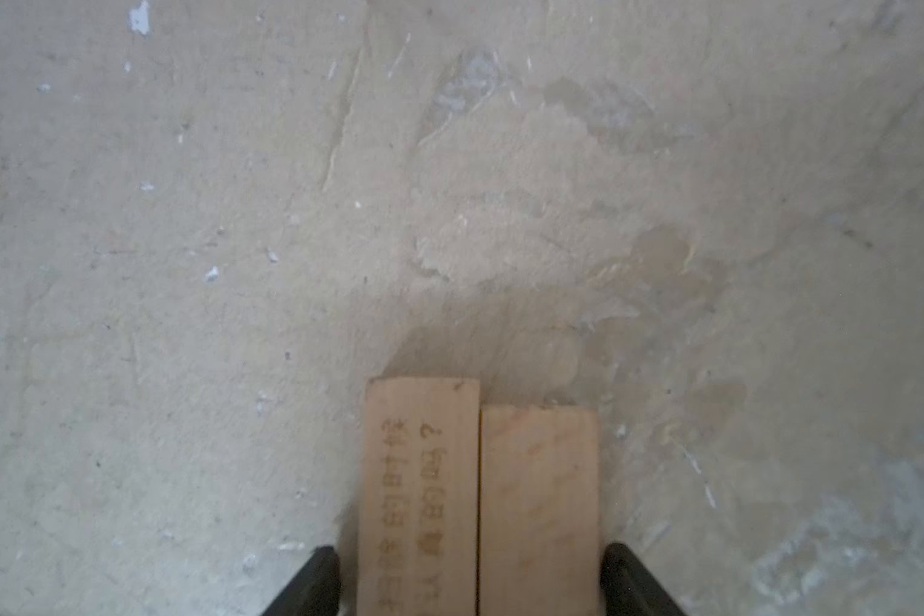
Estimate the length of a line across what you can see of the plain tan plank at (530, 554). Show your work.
True size ≈ 2.5 cm
Edge pixels: (480, 554), (599, 555)
Size in pixels = √((599 - 480)² + (555 - 554)²) = 119 px
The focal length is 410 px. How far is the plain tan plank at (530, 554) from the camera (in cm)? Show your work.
Depth = focal length × true size / size in pixels = 410 × 2.5 / 119 = 8.6 cm
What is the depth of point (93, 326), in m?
0.102
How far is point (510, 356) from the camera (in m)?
0.101
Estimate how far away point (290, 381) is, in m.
0.101
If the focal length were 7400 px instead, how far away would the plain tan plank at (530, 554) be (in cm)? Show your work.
Depth = focal length × true size / size in pixels = 7400 × 2.5 / 119 = 155.5 cm
